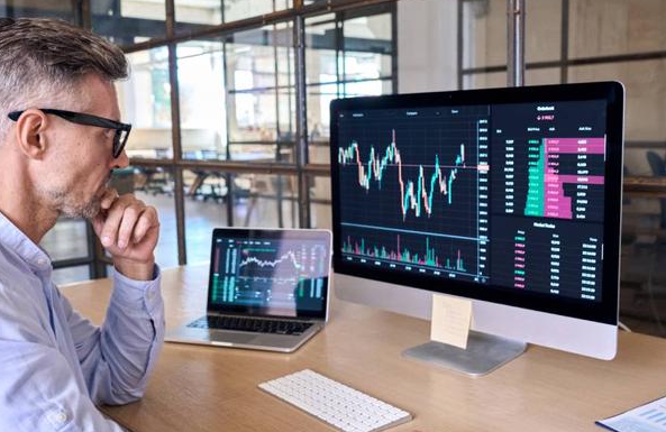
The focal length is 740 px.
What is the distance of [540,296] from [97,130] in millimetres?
791

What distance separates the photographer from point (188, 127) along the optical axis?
3132 mm

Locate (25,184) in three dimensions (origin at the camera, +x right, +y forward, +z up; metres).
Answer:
(-0.43, 1.02, 0.04)

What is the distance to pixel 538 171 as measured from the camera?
4.22 ft

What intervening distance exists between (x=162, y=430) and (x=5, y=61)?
613 millimetres

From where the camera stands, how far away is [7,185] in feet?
3.33

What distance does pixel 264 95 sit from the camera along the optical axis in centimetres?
282

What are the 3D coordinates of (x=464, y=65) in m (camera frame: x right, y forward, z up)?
(0.44, 2.53, 0.51)

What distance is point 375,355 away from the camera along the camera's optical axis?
1504 millimetres

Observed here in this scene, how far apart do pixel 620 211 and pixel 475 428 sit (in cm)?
41

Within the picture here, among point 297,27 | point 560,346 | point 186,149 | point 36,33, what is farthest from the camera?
point 186,149

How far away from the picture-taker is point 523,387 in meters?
1.31

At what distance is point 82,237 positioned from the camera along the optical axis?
431cm

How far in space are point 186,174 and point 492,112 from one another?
1.92 meters

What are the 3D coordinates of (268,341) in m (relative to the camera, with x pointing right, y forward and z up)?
(-0.14, 1.58, -0.27)

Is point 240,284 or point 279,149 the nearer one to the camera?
point 240,284

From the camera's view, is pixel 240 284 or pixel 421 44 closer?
pixel 240 284

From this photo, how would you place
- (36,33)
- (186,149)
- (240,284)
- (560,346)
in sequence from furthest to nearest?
1. (186,149)
2. (240,284)
3. (560,346)
4. (36,33)

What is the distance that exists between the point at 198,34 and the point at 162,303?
169cm

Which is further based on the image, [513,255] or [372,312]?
[372,312]

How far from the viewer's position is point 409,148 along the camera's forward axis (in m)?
1.50

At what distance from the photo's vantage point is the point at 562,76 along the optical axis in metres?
2.34

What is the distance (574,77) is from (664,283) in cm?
73
